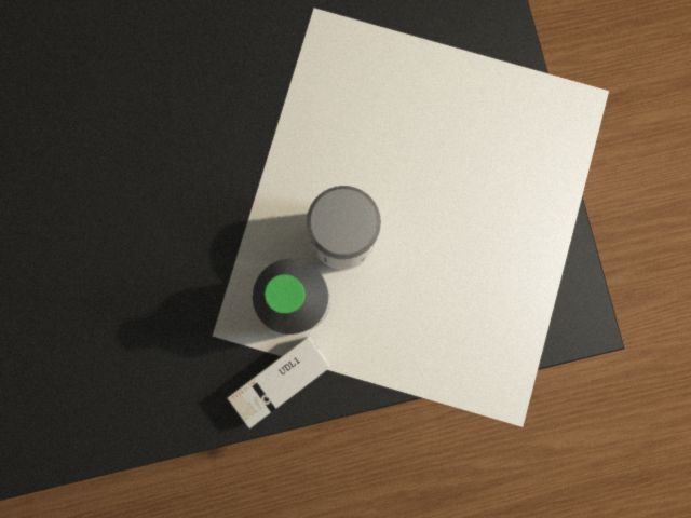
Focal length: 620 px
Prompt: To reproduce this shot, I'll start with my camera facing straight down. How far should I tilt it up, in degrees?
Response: approximately 6 deg

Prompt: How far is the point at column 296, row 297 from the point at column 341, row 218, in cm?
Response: approximately 9.7cm

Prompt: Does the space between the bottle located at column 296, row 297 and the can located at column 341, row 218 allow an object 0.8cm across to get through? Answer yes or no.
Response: yes

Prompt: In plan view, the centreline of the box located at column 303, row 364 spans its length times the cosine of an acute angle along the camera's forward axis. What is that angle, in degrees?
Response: approximately 48 deg

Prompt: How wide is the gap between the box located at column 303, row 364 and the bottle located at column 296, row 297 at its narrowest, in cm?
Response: approximately 0.6cm

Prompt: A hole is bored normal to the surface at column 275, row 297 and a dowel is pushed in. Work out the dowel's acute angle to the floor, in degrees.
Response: approximately 90 deg

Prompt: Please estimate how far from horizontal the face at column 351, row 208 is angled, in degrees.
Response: approximately 0 deg

